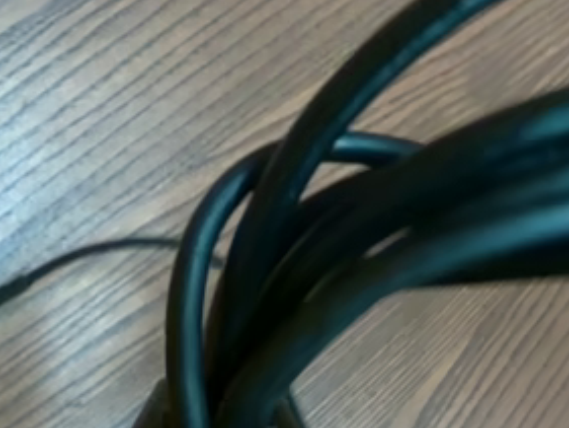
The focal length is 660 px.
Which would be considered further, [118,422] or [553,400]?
[553,400]

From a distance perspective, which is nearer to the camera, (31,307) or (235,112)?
(31,307)

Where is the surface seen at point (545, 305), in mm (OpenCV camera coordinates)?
(153, 53, 406)

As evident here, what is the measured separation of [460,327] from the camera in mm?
374

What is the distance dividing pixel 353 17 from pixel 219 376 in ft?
1.006

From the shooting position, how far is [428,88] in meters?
0.383

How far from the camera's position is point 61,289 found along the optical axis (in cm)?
27.6

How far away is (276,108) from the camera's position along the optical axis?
1.100 ft

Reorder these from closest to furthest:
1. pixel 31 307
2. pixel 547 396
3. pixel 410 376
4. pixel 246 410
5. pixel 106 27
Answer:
pixel 246 410
pixel 31 307
pixel 106 27
pixel 410 376
pixel 547 396

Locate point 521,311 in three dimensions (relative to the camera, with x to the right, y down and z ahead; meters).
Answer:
(0.136, 0.056, 0.396)

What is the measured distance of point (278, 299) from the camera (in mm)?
89

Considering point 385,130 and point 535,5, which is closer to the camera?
point 385,130

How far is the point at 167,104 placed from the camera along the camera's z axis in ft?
1.008

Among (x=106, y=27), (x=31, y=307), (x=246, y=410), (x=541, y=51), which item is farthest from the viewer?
(x=541, y=51)

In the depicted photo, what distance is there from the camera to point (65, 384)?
0.273 metres

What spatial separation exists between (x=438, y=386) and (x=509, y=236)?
30.0 centimetres

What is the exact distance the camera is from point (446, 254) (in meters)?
0.082

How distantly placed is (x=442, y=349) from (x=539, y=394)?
7.4cm

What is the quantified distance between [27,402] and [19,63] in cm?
14.4

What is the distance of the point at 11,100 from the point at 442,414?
10.57 inches

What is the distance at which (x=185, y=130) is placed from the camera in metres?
0.310

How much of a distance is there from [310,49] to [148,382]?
0.187 m

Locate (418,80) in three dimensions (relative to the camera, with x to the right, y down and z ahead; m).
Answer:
(0.076, -0.077, 0.381)
